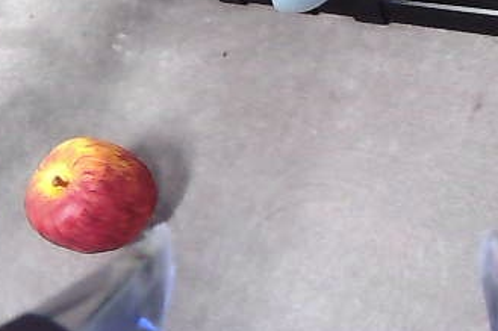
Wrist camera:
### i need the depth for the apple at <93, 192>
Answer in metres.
0.416 metres.

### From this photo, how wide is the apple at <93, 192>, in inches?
2.9 inches.

